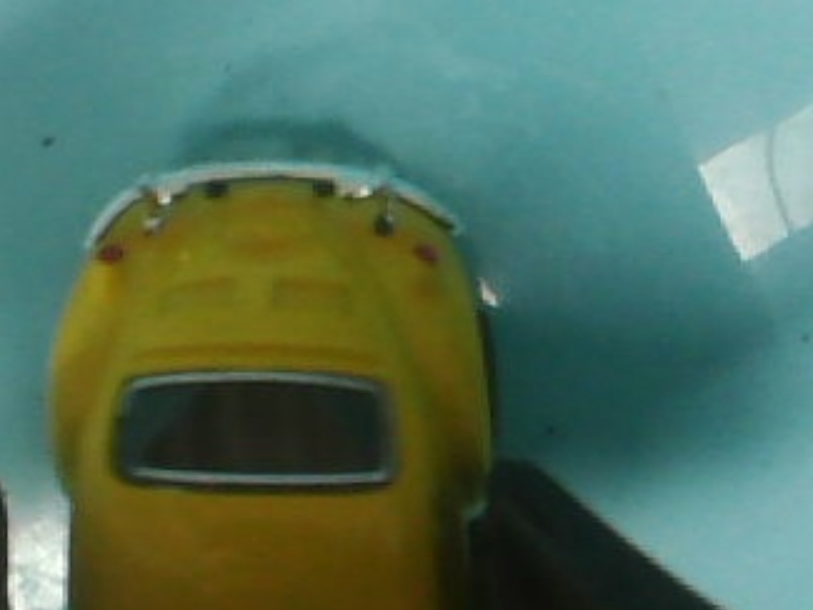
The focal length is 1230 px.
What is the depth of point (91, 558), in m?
0.107
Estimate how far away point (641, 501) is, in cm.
14.5
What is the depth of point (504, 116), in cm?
13.7
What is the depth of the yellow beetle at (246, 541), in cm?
11.3
